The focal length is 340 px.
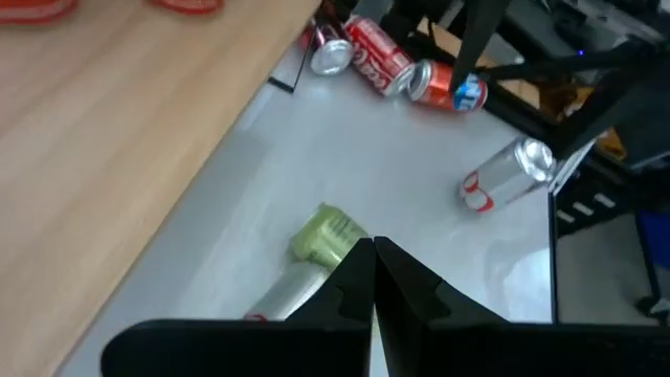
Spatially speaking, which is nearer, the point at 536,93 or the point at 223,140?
the point at 223,140

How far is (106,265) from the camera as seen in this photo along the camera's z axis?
17.0 centimetres

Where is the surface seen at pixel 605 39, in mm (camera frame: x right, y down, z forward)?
(586, -334, 734)

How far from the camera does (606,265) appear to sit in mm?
1829

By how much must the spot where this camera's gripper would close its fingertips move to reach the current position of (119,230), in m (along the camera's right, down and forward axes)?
(-0.127, 0.002, 0.070)

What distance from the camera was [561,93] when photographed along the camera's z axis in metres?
0.72

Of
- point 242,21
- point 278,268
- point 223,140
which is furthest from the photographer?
point 278,268

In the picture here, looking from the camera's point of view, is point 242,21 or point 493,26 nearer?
point 493,26

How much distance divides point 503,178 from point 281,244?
0.28 m

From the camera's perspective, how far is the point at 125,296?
0.951 ft

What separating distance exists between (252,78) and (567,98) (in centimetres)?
72.2

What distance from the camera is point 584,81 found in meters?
0.71

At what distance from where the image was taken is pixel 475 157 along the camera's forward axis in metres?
0.56

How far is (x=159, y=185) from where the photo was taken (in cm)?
19.8

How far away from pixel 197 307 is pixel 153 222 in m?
0.15

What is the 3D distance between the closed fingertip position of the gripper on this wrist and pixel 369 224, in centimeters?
31.2

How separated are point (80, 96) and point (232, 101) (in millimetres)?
92

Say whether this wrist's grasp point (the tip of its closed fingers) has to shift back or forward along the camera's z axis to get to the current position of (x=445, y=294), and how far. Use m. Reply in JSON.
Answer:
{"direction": "back", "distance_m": 0.042}

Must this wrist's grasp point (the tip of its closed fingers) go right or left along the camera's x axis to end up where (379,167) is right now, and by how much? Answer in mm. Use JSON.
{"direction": "right", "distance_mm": 47}

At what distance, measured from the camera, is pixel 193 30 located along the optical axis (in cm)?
26.3

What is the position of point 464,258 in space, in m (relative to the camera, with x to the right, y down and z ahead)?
(0.169, 0.089, 0.452)

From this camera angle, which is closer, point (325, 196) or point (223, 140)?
point (223, 140)

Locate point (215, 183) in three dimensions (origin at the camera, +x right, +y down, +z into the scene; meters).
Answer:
(-0.134, -0.009, 0.369)

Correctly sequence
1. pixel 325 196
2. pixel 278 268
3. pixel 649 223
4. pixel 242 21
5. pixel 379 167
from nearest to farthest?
pixel 242 21, pixel 278 268, pixel 325 196, pixel 379 167, pixel 649 223

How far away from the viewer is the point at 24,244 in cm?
16.1

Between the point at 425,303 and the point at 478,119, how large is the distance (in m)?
0.61

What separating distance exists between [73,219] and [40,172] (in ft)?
0.11
